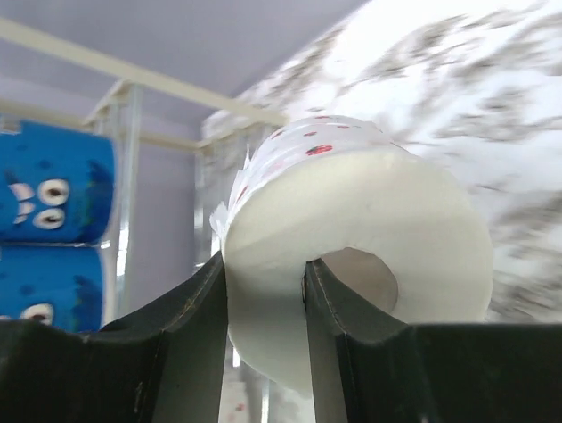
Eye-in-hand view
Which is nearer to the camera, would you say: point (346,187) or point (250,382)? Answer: Point (346,187).
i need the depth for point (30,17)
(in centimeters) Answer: 37.2 centimetres.
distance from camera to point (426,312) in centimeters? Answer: 12.8 centimetres.
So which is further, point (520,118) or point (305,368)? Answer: Point (520,118).
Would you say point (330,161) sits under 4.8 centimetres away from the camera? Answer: Nope.
